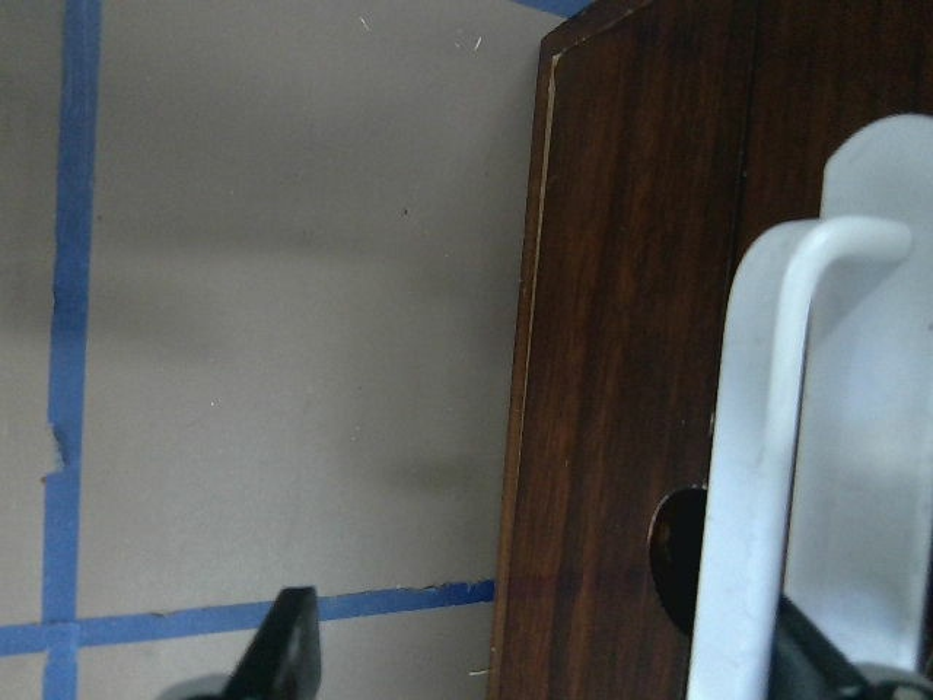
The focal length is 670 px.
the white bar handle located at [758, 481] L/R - Right.
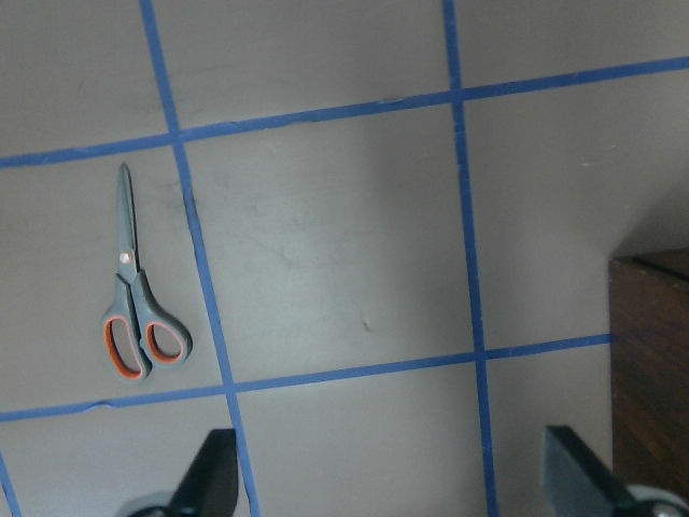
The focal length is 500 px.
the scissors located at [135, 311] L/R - Left.
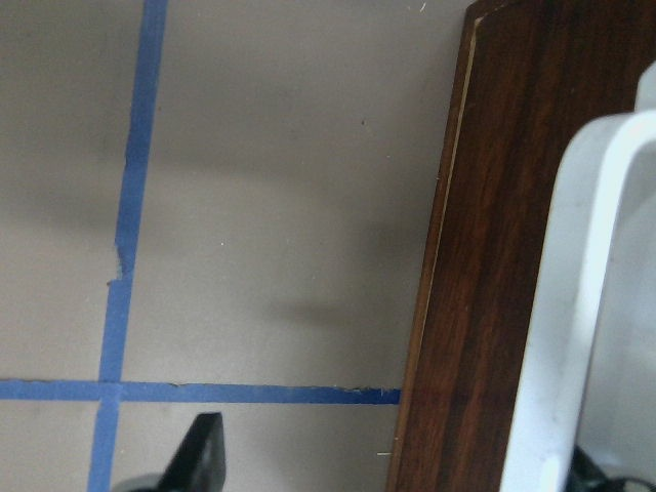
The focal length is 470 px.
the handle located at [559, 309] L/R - Right.
